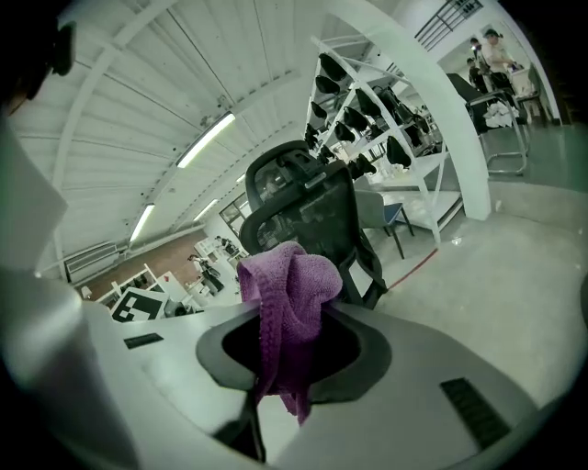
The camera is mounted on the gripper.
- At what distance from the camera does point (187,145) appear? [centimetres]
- Close to 196.3 cm.
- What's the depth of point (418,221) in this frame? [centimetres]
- 105.7 cm, roughly.
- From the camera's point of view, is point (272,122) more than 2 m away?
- Yes
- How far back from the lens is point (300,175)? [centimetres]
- Roughly 38.4 cm.
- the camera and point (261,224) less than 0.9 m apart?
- Yes
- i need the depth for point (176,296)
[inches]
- Roughly 118.4 in from the viewpoint.
